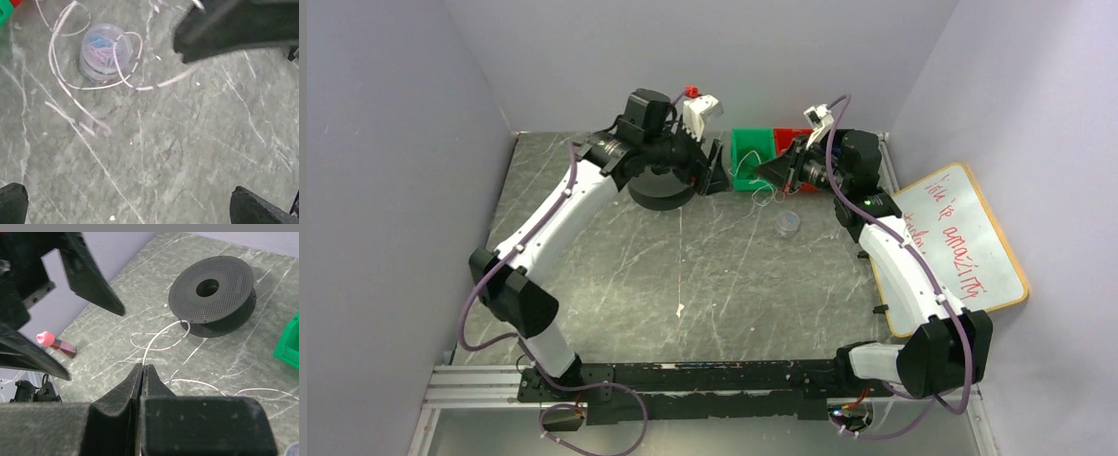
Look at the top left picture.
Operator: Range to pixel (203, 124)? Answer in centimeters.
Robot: 51.1
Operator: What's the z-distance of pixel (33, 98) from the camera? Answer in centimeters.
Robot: 44.6
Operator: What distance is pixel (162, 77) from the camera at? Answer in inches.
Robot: 20.2
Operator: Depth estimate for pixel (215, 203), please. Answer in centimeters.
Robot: 48.5
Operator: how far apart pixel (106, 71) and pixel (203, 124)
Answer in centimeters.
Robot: 16.1
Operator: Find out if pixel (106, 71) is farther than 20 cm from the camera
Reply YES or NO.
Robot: YES
